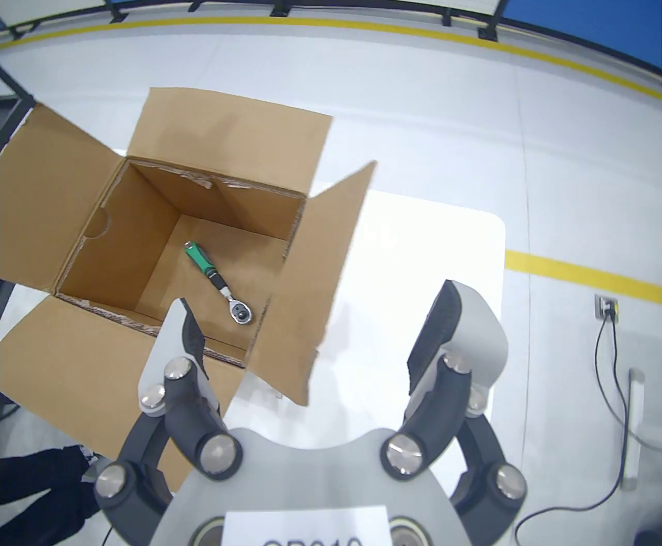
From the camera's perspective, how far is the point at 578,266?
1.05 metres

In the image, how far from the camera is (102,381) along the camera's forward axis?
0.928ft

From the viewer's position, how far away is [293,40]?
1623 millimetres

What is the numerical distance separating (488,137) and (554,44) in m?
1.24

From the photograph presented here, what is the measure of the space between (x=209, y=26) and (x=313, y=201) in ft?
8.10

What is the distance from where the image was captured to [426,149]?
1.29m

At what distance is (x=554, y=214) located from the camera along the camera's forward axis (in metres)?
1.13

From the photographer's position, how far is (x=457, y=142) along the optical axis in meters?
1.29

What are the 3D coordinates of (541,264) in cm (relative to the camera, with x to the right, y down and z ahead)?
(100.0, -7.9, 106.2)

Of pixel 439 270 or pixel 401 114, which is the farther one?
pixel 401 114

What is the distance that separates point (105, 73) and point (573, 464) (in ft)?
11.12

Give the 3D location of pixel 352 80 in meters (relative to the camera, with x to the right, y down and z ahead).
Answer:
(0.219, -1.257, 1.477)

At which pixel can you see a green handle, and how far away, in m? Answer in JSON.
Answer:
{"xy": [198, 257], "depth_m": 0.468}

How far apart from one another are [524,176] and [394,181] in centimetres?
68.4

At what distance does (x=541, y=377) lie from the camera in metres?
0.92

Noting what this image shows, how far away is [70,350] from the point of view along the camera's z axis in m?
0.29

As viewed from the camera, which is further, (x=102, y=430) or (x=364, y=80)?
(x=364, y=80)

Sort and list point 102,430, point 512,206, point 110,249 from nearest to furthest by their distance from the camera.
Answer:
point 102,430
point 110,249
point 512,206
